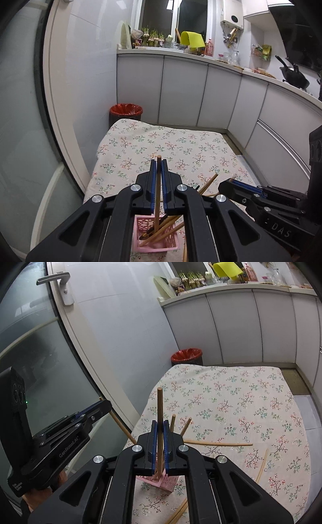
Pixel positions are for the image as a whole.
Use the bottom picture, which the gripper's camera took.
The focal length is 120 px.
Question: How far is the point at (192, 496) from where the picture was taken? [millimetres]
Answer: around 40 mm

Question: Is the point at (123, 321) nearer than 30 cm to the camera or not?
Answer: no

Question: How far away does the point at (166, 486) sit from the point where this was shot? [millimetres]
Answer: around 208 mm

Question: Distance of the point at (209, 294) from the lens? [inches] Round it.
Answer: around 26 in

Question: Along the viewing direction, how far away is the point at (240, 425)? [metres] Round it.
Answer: around 0.30 m

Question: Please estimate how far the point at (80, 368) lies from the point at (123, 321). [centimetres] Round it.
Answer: around 41 cm

